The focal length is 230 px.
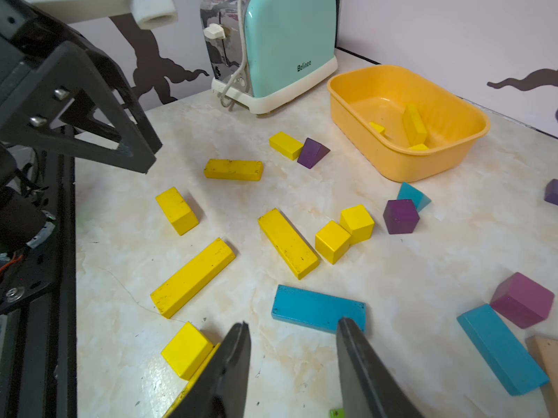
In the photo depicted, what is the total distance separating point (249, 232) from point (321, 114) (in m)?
0.288

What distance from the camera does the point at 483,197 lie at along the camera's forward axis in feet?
1.008

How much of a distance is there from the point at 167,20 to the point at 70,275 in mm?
299

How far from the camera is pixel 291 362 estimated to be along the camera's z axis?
222mm

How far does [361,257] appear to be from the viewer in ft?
0.906

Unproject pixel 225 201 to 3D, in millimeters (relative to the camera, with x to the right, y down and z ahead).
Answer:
(-79, -11, 354)

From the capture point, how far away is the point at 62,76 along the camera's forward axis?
0.472 feet

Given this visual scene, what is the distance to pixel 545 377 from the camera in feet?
0.590

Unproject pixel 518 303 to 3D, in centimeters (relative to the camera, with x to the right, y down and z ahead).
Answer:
(21.7, 8.0, 20.2)

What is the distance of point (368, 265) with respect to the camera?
269 millimetres

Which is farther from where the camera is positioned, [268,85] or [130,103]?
[268,85]

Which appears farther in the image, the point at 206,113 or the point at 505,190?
the point at 206,113

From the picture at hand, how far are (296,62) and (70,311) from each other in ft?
1.649

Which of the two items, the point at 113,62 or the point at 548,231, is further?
the point at 548,231

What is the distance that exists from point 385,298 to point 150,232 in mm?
308

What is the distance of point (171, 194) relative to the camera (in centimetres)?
33.2

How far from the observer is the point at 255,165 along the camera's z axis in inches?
14.74
